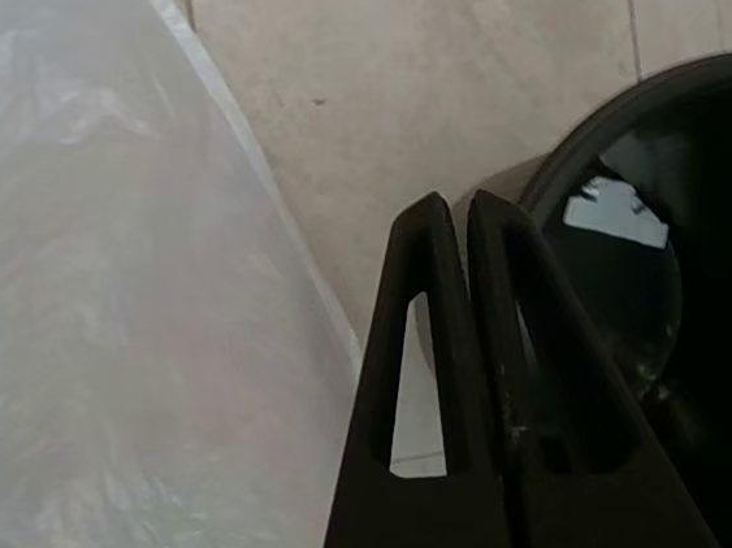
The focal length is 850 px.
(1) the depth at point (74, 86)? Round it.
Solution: roughly 0.44 m
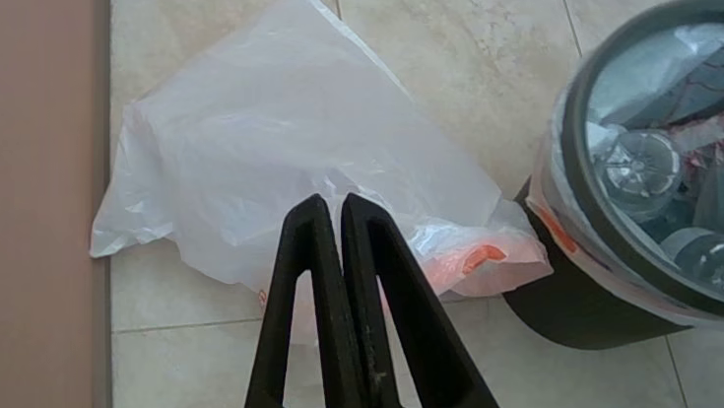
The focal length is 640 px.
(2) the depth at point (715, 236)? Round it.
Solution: roughly 0.57 m
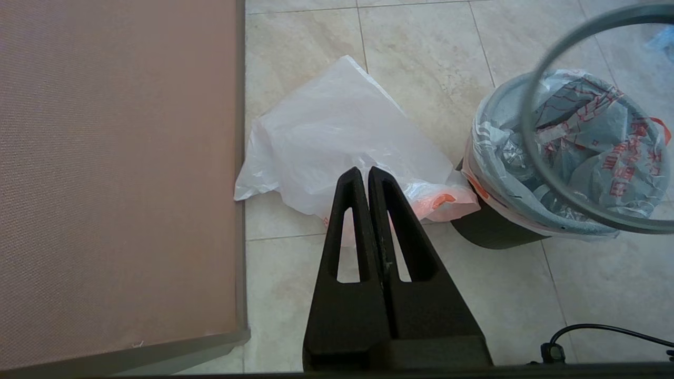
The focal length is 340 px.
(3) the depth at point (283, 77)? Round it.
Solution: roughly 0.83 m
